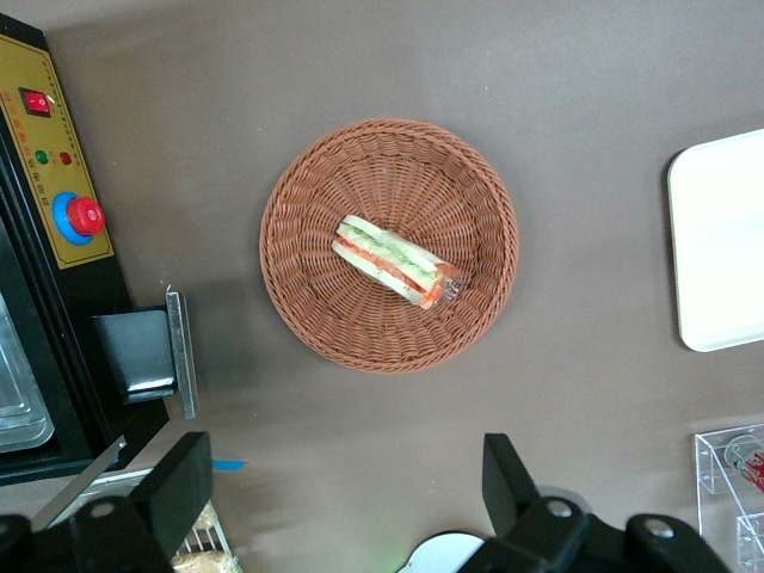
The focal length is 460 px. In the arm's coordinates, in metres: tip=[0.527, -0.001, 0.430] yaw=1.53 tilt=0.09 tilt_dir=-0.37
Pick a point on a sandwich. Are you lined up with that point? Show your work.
Sandwich: at (394, 260)
Where the gripper would land: (380, 262)
Error right in the image: about 0.015 m
Error up in the image: about 0.004 m
Image right, in the arm's axes = (cos(yaw), sin(yaw)) = (cos(1.53), sin(1.53)) = (0.041, 0.999)
Image up, in the arm's axes = (-sin(yaw), cos(yaw)) = (-0.999, 0.041)
Move = error right * image right + error up * image up = 0.015 * (0.041, 0.999) + 0.004 * (-0.999, 0.041) = (-0.003, 0.015) m
New position = tip + move = (0.527, -0.001) + (-0.003, 0.015) = (0.524, 0.014) m
Length of the move = sqrt((-0.003)^2 + 0.015^2) = 0.015 m
Lined up (within 0.02 m)? 0.015 < 0.02, so yes
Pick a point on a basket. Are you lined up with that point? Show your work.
Basket: at (314, 321)
Where the gripper would land: (380, 262)
Error right in the image: about -0.084 m
Error up in the image: about -0.081 m
Image right, in the arm's axes = (cos(yaw), sin(yaw)) = (cos(1.53), sin(1.53)) = (0.041, 0.999)
Image up, in the arm's axes = (-sin(yaw), cos(yaw)) = (-0.999, 0.041)
Move = error right * image right + error up * image up = -0.084 * (0.041, 0.999) + (-0.081) * (-0.999, 0.041) = (0.077, -0.087) m
New position = tip + move = (0.527, -0.001) + (0.077, -0.087) = (0.604, -0.088) m
Length of the move = sqrt(0.077^2 + (-0.087)^2) = 0.116 m
Lined up (within 0.02 m)? 0.116 >= 0.02, so no
